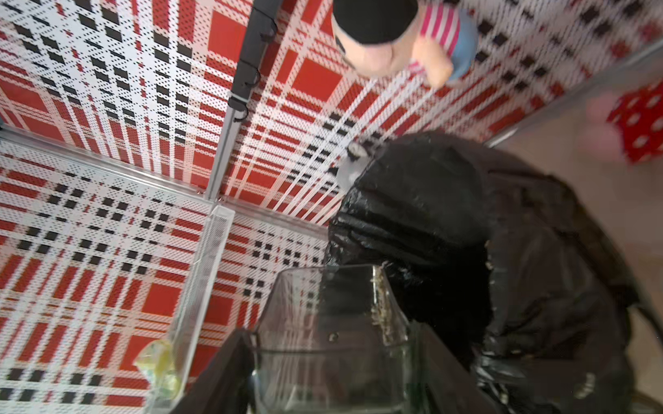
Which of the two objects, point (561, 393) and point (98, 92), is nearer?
point (561, 393)

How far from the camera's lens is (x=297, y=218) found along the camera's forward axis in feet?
3.14

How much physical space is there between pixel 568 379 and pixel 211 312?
0.80m

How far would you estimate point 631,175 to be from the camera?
33.1 centimetres

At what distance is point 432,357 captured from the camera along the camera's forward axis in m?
0.08

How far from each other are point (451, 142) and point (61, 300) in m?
0.86

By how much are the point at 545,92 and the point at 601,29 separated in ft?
0.34

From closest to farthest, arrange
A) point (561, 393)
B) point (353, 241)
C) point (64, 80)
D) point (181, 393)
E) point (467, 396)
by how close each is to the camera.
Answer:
1. point (467, 396)
2. point (561, 393)
3. point (353, 241)
4. point (64, 80)
5. point (181, 393)

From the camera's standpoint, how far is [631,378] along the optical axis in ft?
0.47

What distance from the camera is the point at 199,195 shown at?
0.84 m

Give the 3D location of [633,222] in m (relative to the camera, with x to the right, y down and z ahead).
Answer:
(0.348, 0.016, 0.320)

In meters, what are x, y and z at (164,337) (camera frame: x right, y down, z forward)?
(-0.422, 0.306, 0.698)

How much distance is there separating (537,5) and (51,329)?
1047 mm

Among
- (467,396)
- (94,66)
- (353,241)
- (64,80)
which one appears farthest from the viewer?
(64,80)

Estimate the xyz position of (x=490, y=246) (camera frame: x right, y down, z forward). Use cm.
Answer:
(8.8, 2.0, 15.4)

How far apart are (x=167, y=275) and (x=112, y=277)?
0.12 m

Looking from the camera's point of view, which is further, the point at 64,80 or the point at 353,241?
the point at 64,80

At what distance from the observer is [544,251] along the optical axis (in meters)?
0.15

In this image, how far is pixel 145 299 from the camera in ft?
2.31

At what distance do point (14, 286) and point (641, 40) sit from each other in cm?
120.4

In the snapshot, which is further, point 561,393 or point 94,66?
point 94,66

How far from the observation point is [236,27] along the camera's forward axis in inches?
15.35

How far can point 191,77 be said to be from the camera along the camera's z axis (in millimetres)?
476
